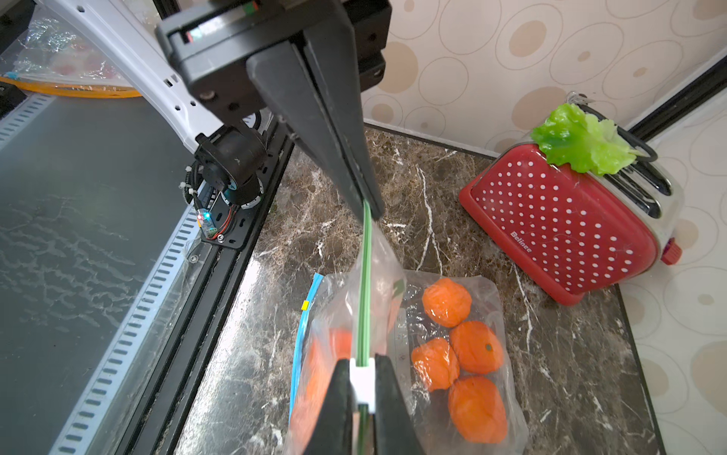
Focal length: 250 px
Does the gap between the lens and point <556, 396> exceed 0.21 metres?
Yep
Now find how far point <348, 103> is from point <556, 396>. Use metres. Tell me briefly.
Around 0.533 metres.
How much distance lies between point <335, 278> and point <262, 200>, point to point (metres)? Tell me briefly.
That's roughly 0.192 metres.
